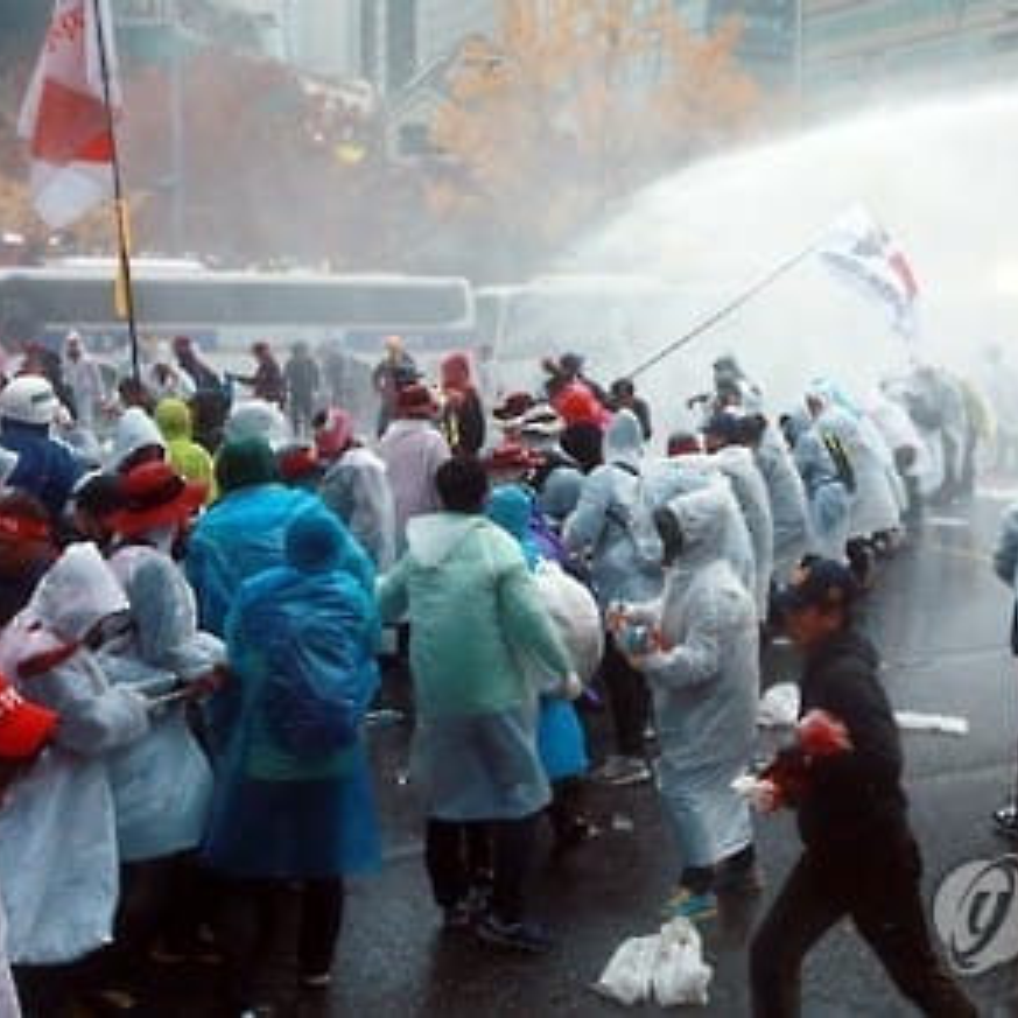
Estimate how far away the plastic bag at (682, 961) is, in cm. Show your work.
Endpoints: (682, 916), (682, 1005)
Actual size ~ 28.9 cm
Size in the image = 1005 - 916 = 89 px
Focal length ~ 1590 px
Depth = focal length * actual size / size in the image = 1590 * 28.9 / 89 = 516.3 cm
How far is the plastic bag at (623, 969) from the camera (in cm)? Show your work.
Endpoints: (631, 936), (631, 1005)
Actual size ~ 22.7 cm
Size in the image = 1005 - 936 = 69 px
Depth = focal length * actual size / size in the image = 1590 * 22.7 / 69 = 523.1 cm
